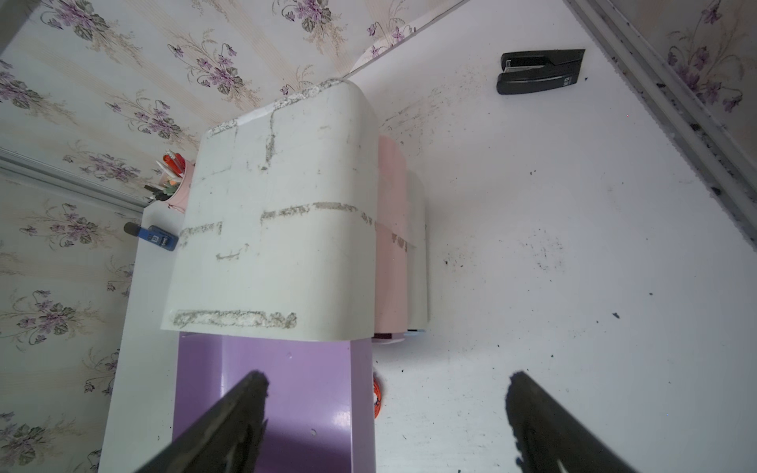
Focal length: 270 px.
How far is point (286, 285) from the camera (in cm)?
18.0
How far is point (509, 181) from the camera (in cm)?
36.4
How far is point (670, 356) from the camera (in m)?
0.254
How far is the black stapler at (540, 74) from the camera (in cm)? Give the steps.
True size ≈ 5.2 cm
Endpoints: (539, 51), (542, 90)
Size in pixels = √((542 − 539)² + (90 − 51)²) = 39 px
Depth = focal length × true size / size in pixels = 270 × 5.2 / 39 = 36.0 cm
